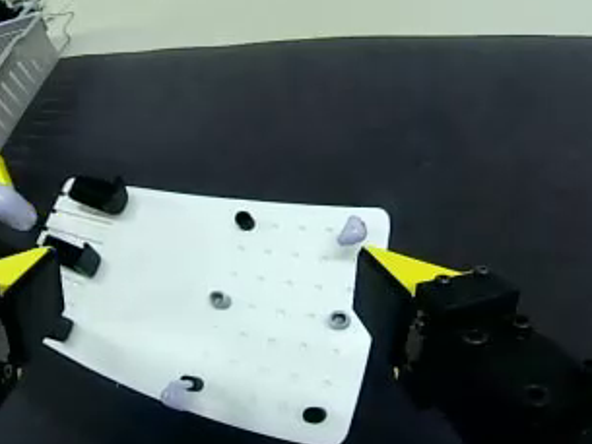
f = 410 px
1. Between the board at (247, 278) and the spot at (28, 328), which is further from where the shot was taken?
That's the board at (247, 278).
